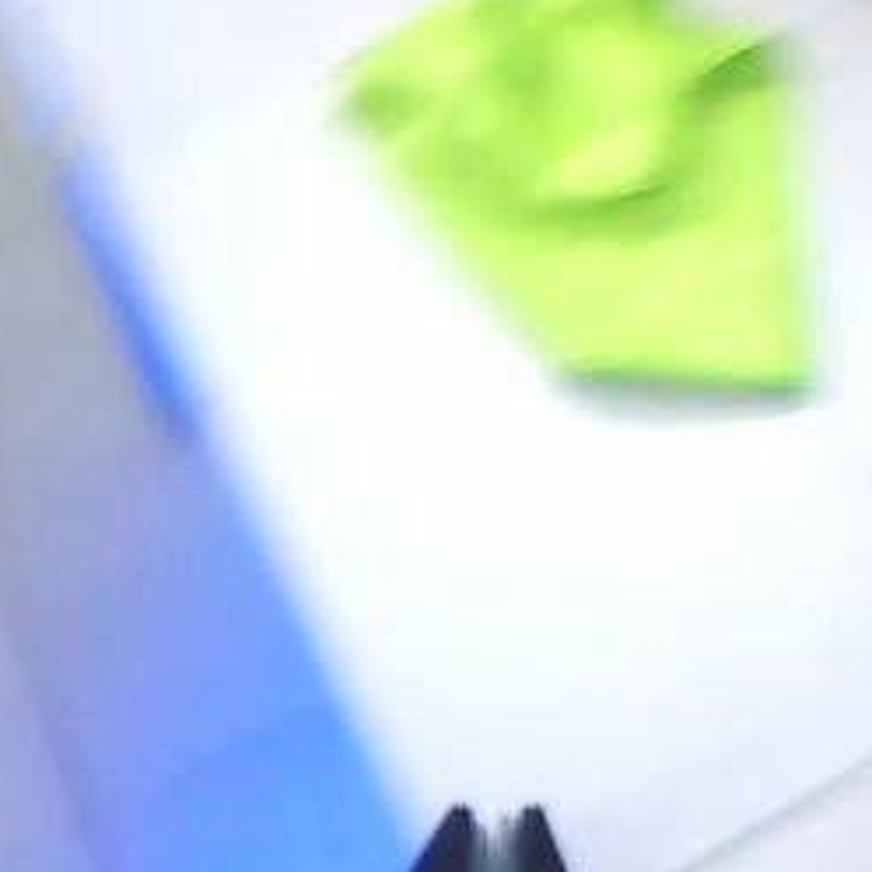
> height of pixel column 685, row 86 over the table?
2.5 cm
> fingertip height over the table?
36.5 cm
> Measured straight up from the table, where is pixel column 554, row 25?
2.3 cm
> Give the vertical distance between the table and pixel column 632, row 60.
2.8 cm
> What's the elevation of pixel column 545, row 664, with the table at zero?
0.0 cm
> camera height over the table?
46.1 cm
